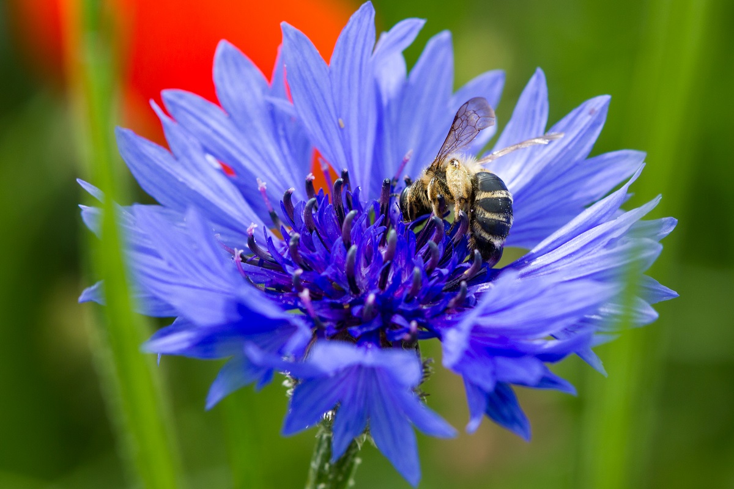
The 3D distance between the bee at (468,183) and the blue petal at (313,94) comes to 1.4 centimeters.
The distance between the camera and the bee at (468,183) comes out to 9.3 centimeters.
